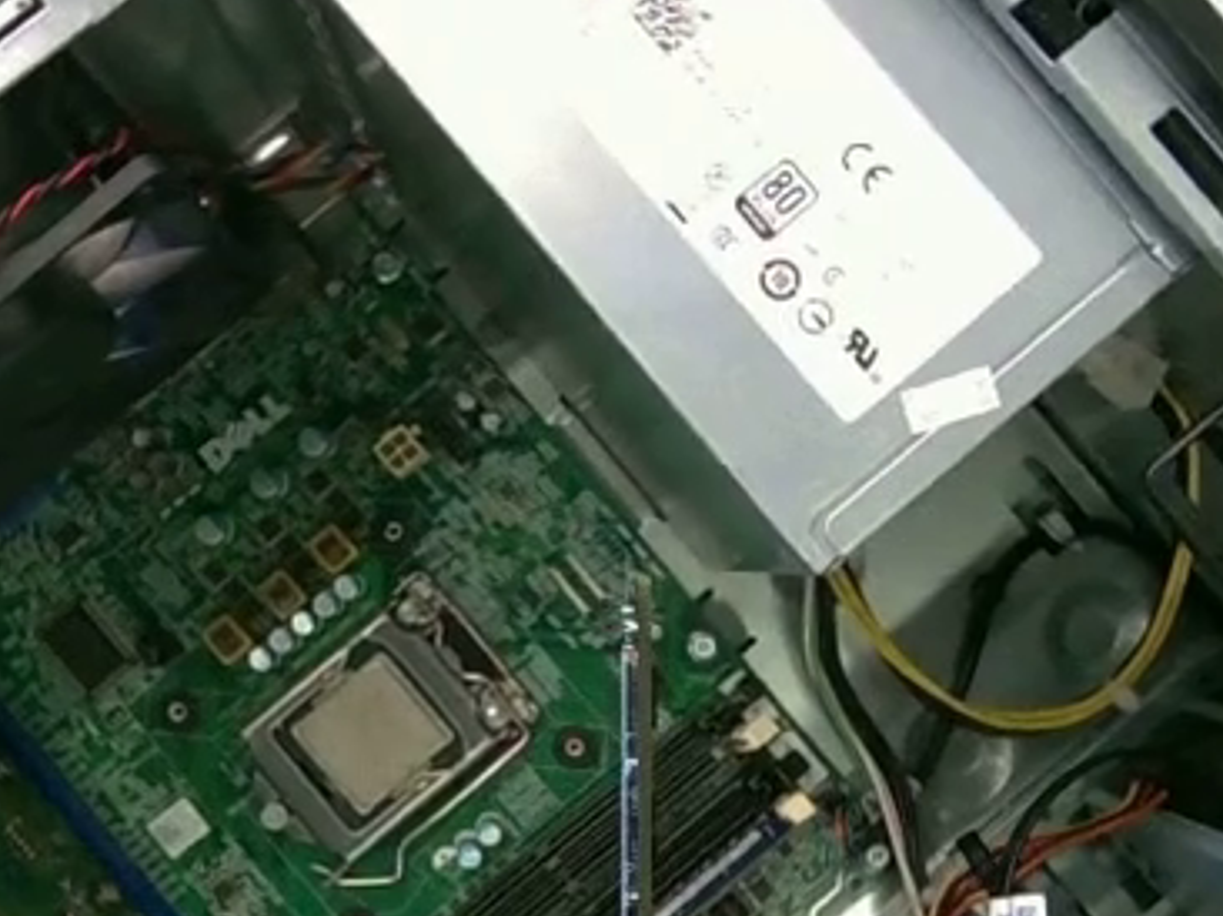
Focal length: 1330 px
**I want a half-size crop that includes the CPU socket. Which half do I discard, left or right?**
right

**Is it true that the CPU socket is anywhere but the right half of the image?**
yes

